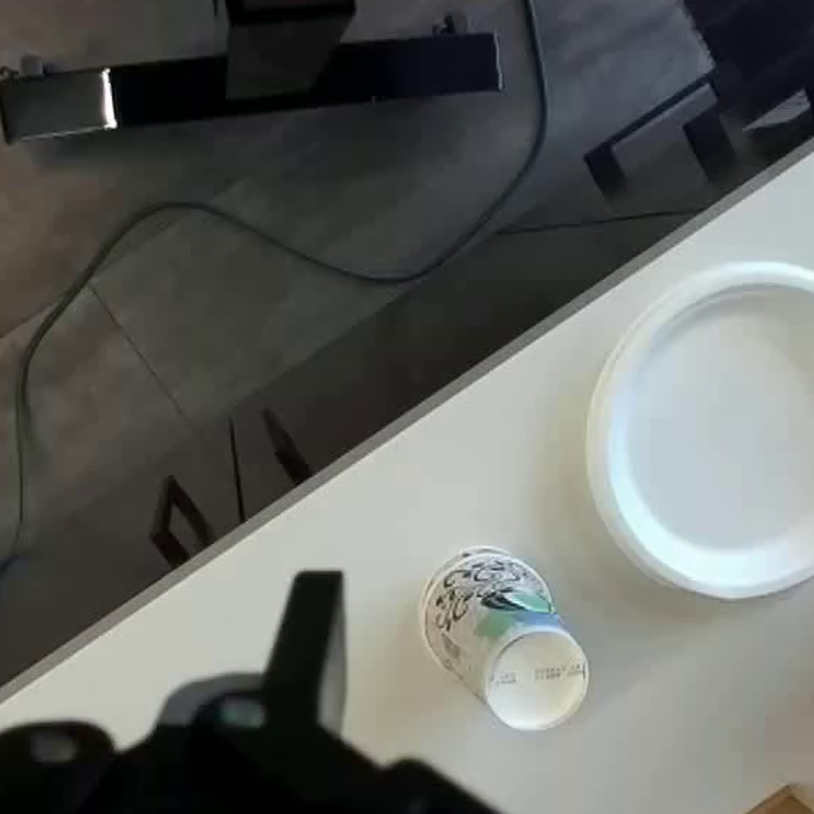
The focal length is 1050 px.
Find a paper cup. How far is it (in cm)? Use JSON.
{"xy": [494, 629], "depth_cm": 60.0}
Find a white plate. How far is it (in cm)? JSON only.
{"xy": [748, 414], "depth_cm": 71.2}
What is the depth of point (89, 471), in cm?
153.6
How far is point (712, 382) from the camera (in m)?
0.703
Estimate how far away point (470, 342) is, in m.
1.577
